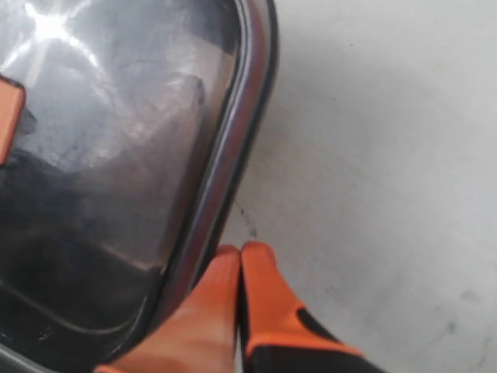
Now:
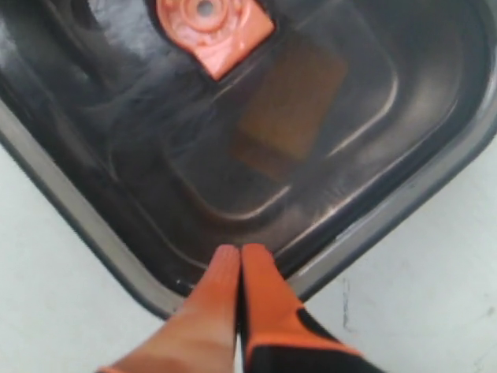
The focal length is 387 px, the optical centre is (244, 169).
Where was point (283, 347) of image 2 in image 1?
on the gripper
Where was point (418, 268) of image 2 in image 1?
[343, 294]
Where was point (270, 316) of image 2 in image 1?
on the gripper
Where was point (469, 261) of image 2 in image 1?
[400, 274]
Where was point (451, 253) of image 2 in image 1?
[375, 269]
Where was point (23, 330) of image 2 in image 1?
out of view
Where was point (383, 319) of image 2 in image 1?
hidden
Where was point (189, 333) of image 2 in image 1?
on the gripper
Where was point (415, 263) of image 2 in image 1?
[338, 290]
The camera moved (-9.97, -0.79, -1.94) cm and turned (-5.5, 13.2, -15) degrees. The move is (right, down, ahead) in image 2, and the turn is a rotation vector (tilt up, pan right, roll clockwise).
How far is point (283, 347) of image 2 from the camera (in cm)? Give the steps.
Match in image 1: it moves with the camera, so can't triangulate
Estimated depth ~ 6.7 cm
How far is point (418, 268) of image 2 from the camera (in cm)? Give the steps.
Match in image 1: (343, 294)
Lens distortion: small
With the camera's turn undone = (343, 294) rotated by (5.5, -13.2, 15) degrees = (222, 261)
Shift in x = 222 - 418 = -196 px
Pixels from centre = 222 - 244 = -22 px
Depth = (focal length * move right - pixels from centre * move ahead) / shift = (387 * (-9.97) - (-22) * (-1.94)) / (-196) = (-3858.39 - 42.68) / (-196) = -3901.07 / (-196) = 19.9 cm
